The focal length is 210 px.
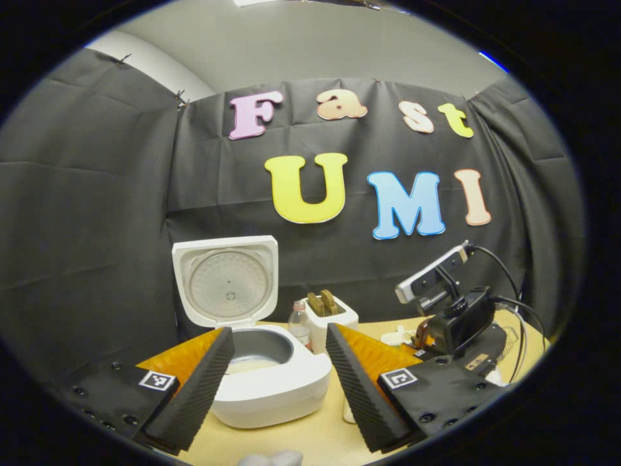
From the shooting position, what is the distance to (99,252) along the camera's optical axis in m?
0.45

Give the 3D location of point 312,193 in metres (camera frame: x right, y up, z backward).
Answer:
(0.013, 0.192, -0.867)

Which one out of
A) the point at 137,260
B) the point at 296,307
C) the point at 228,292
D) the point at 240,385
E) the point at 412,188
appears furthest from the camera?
the point at 412,188

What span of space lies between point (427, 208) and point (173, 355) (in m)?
0.99

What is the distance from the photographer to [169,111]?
0.80m

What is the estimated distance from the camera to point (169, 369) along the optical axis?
2.51 inches

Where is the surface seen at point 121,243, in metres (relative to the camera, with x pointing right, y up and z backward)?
(-0.736, -0.042, -0.559)

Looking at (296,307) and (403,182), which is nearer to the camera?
(296,307)

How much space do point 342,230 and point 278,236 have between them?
27.3 centimetres

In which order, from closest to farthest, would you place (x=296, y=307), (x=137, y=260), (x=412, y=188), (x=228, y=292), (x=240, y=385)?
(x=240, y=385) → (x=228, y=292) → (x=296, y=307) → (x=137, y=260) → (x=412, y=188)

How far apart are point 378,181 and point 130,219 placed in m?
1.08

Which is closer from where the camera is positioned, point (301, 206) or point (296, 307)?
point (296, 307)

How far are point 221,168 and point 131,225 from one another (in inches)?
20.20

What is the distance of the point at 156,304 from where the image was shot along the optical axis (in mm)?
686

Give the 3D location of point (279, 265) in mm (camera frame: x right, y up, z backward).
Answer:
(-132, -156, -866)

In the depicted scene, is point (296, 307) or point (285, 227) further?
point (285, 227)

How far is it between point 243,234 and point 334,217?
403 millimetres

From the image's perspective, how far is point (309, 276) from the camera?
0.87 metres

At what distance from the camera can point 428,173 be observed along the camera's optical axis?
82.6 centimetres

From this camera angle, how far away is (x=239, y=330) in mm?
501

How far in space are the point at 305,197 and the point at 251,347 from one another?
2.236 ft

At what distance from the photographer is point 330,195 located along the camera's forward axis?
85.7cm

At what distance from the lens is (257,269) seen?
0.50 meters
